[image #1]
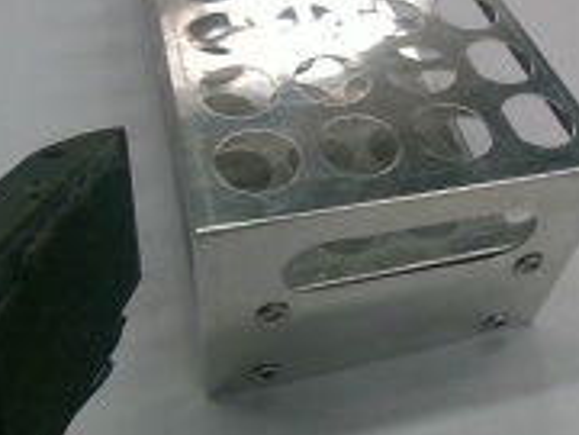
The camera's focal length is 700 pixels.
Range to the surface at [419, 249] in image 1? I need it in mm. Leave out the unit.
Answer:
172
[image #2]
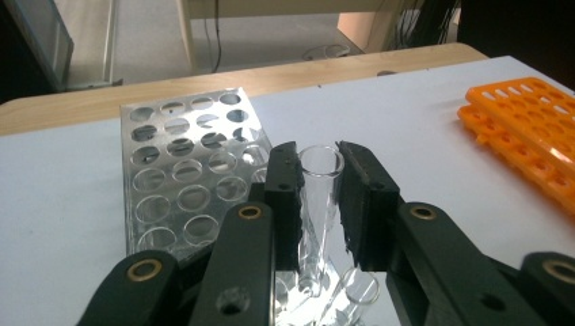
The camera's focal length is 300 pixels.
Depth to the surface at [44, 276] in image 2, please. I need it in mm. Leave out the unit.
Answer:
212
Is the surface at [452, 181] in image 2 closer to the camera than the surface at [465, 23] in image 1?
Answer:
No
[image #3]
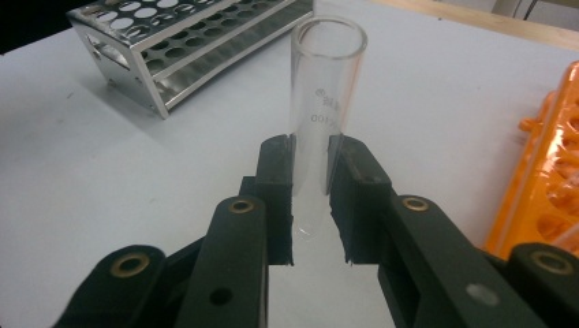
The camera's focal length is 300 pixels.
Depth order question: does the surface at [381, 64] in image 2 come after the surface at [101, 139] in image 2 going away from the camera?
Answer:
Yes
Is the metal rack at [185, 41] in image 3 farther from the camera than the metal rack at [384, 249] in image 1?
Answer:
Yes
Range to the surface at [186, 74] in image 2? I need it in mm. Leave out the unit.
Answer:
1626
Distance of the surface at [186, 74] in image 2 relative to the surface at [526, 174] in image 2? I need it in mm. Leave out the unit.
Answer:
1629
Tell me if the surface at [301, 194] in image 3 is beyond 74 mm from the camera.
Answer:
Yes
